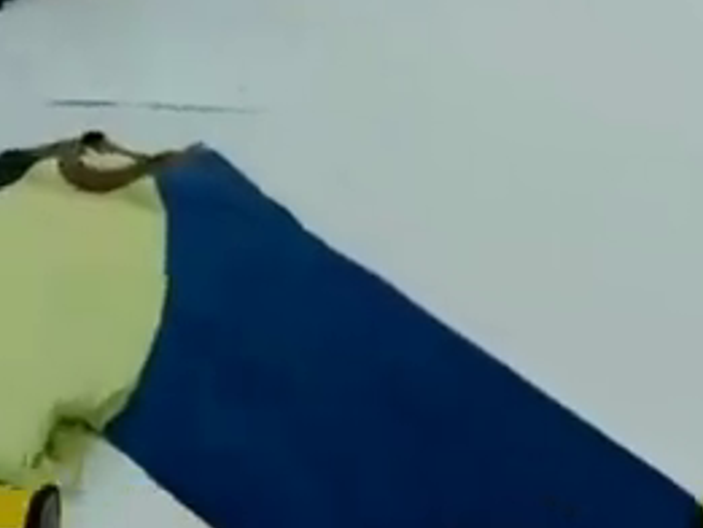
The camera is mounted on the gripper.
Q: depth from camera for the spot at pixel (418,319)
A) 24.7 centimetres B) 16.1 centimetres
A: A
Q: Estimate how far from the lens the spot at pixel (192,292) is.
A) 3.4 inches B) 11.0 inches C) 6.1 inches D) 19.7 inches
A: B
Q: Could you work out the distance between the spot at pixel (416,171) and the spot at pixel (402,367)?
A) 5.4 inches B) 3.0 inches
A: A
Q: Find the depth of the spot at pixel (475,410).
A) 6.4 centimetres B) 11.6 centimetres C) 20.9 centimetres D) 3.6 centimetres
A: C
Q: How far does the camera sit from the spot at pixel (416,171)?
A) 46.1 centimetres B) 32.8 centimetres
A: B
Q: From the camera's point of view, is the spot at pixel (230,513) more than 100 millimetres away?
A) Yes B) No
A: A
